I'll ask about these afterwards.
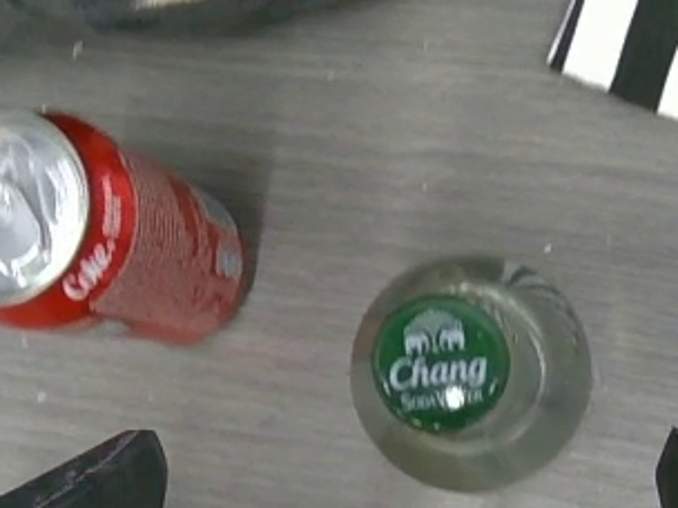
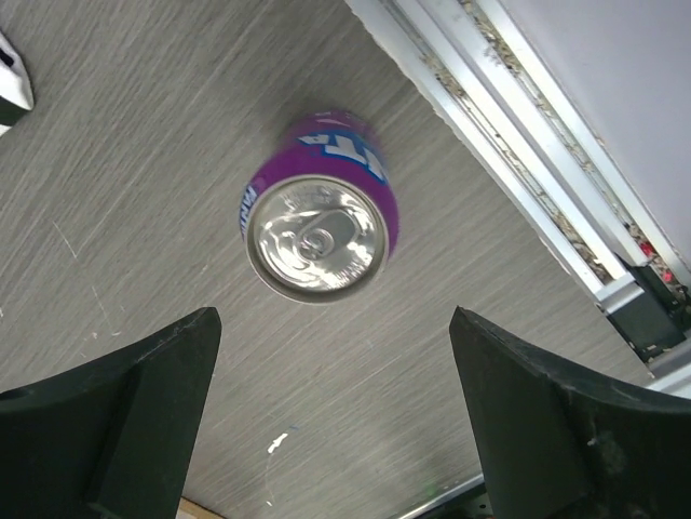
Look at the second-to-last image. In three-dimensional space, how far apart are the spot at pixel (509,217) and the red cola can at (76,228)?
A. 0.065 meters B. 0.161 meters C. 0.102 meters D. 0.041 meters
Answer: B
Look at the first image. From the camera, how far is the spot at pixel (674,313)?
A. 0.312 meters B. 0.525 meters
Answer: A
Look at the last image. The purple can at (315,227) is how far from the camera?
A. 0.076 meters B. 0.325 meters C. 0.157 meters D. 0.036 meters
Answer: C
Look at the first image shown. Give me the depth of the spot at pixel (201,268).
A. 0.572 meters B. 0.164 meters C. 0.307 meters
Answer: C
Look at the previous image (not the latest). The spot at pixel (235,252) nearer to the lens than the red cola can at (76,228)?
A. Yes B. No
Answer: B
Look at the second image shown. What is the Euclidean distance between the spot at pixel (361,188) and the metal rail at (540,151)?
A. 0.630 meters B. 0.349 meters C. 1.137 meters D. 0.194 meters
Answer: D
